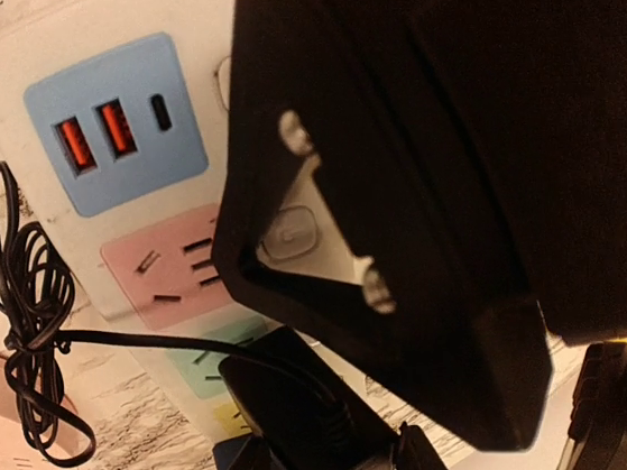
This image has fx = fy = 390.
If the image were rotated by two quarter turns, would the blue cube socket at pixel x=113, y=118 sit on the left or right?
Answer:
right
In a left-right mirrored copy of the photo, which side of the black plug at pixel x=335, y=447 is the blue cube socket at pixel x=113, y=118 on, right or left?
Answer:
right
